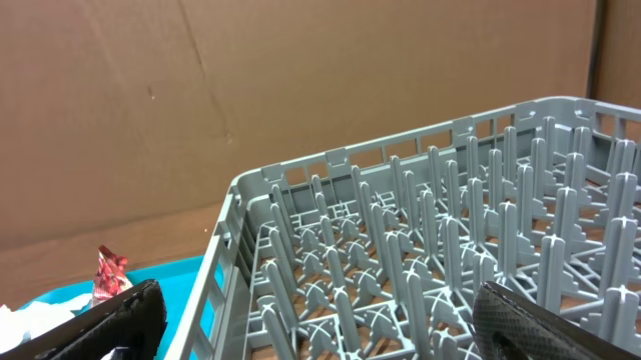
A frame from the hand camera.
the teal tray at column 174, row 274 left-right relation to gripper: Left.
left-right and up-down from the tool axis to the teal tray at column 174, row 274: 198 millimetres left / 234 millimetres down.
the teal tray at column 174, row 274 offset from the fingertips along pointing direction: 277 millimetres.
